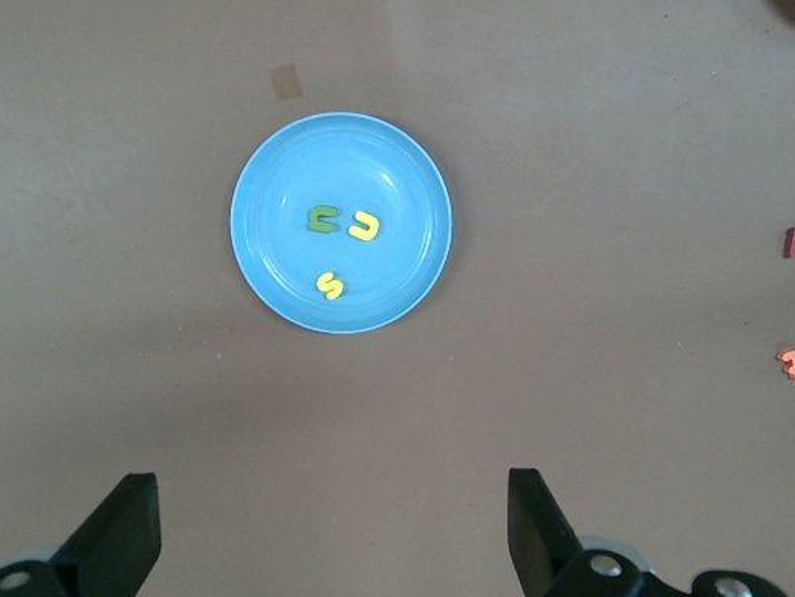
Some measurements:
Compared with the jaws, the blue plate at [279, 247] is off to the left.
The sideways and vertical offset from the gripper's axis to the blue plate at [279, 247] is 8 cm to the left and 4 cm up.
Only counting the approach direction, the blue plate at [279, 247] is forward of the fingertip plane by 39 cm.
